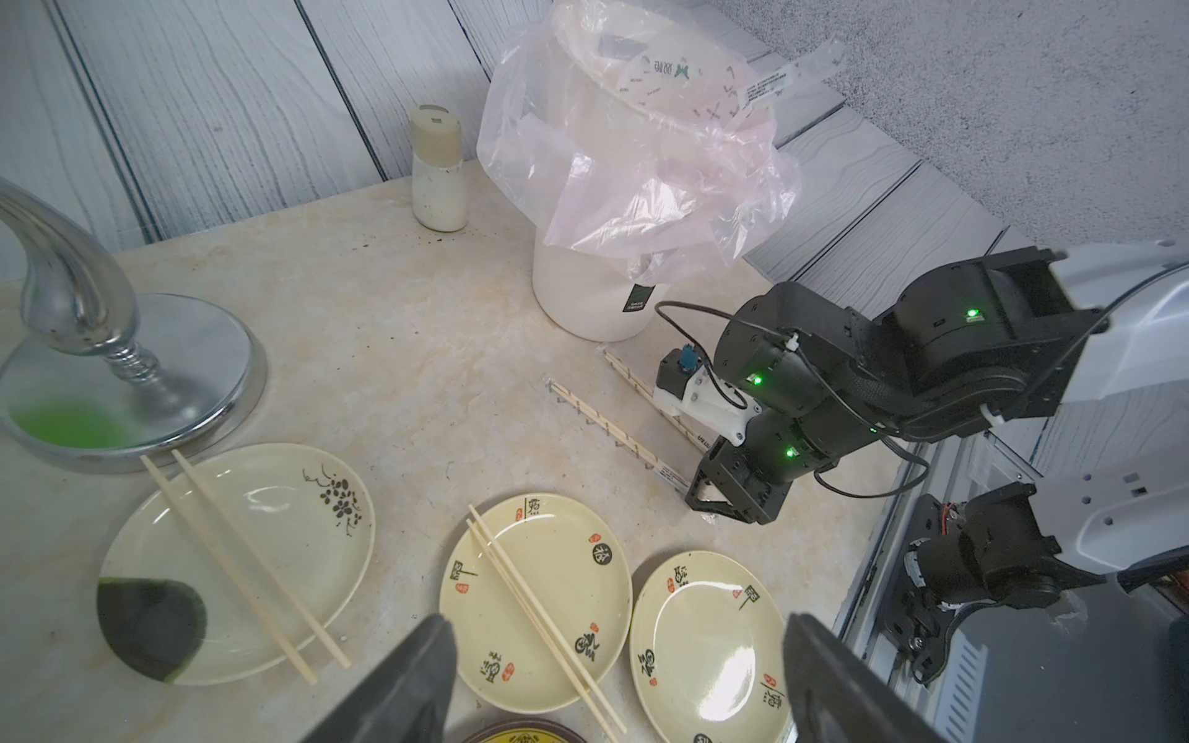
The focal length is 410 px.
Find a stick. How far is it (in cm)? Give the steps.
Position in the image: (195, 478)
Edges: (173, 449), (347, 667)
Size in pixels = sqrt((347 - 173)^2 + (667 - 449)^2) = 279 px
Actual size: about 19.3 cm
Depth = focal length * actual size / size in pixels = 410 * 19.3 / 279 = 28.4 cm
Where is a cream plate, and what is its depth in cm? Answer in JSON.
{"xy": [563, 548], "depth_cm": 35.8}
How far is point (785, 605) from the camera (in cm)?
39.6
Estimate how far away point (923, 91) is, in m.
0.502
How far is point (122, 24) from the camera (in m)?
0.315
